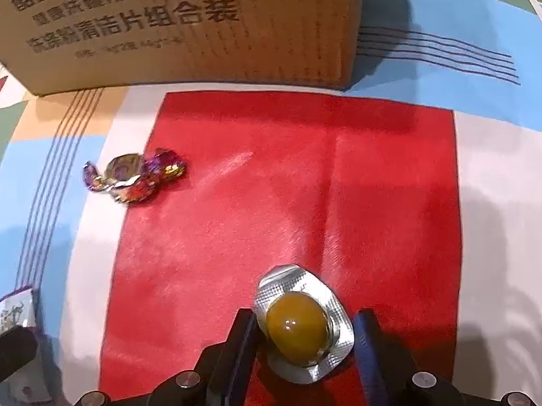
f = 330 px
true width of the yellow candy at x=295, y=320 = 0.02 meters
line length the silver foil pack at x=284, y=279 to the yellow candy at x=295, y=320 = 0.02 meters
